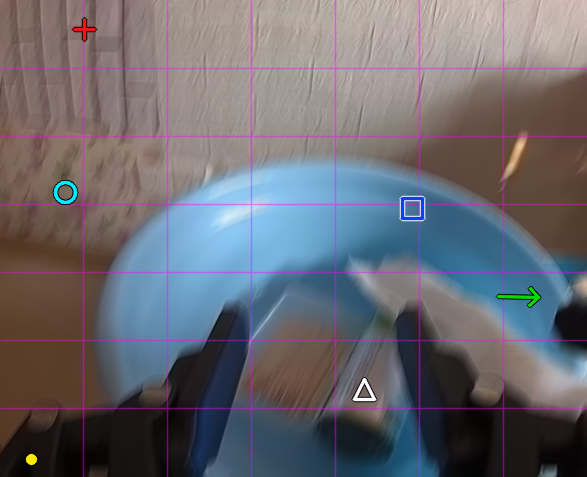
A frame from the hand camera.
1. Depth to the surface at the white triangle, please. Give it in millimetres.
194
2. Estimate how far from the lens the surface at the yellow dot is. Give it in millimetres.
56
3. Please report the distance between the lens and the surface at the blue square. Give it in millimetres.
283
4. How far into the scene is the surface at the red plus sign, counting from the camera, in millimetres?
620
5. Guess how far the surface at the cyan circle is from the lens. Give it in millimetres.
883
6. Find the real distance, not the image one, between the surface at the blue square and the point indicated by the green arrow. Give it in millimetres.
115
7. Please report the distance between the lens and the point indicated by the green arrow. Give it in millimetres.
202
